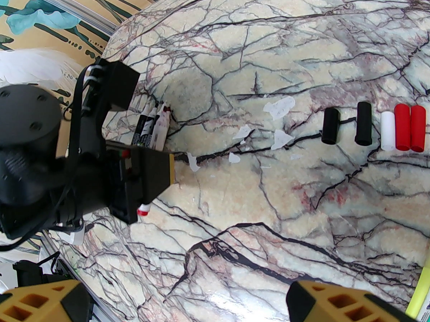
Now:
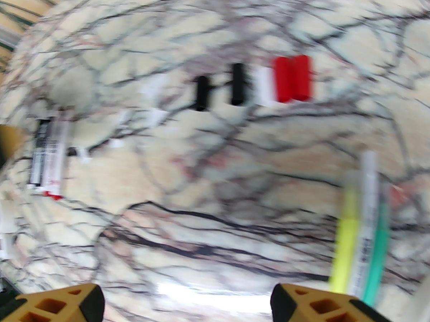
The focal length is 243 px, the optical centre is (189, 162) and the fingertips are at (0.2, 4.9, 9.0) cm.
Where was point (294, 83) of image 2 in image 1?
[413, 133]
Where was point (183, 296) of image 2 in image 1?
[270, 320]
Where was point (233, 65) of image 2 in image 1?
[358, 102]
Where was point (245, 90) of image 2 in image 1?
[373, 132]
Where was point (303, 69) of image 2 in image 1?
[422, 121]
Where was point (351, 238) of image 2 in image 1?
[427, 286]
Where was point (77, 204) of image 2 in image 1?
[177, 211]
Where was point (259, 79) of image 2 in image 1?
[381, 121]
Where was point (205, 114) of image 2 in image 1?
[331, 148]
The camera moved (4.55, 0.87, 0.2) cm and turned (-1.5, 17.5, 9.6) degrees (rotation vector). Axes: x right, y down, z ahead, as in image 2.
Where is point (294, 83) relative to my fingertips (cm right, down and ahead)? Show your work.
Match in image 1: (413, 133)
Lens distortion: too large to triangulate
Depth ≈ 17.1 cm
Right of the camera ≈ 8.3 cm
Down from the camera ≈ -6.3 cm
From the fingertips = (right, down, depth) − fingertips = (8.3, -6.3, 17.1) − (0.2, 4.9, 9.0) = (8.1, -11.2, 8.1) cm
If I closed now, would that point be between the fingertips? no
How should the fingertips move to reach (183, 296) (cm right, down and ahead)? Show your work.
Match in image 1: (270, 320)
Lens distortion: too large to triangulate
Depth ≈ 19.7 cm
Right of the camera ≈ -0.6 cm
Down from the camera ≈ 12.3 cm
From the fingertips = (right, down, depth) − fingertips = (-0.6, 12.3, 19.7) − (0.2, 4.9, 9.0) = (-0.8, 7.4, 10.7) cm
If I closed now, would that point be between the fingertips? no
